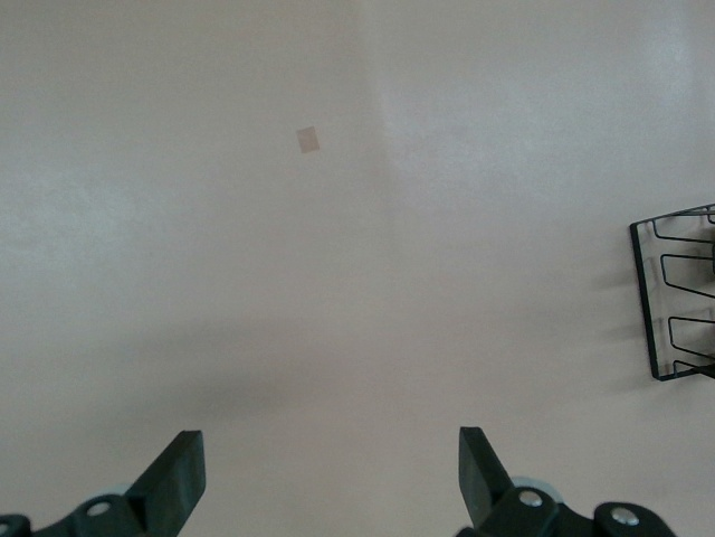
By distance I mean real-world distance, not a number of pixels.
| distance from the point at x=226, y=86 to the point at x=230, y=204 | 148 mm |
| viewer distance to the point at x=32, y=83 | 539 mm |
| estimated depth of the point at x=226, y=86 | 549 mm |
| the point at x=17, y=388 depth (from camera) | 578 mm |
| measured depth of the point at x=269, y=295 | 578 mm |
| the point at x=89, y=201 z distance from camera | 557 mm |
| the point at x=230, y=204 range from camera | 564 mm |
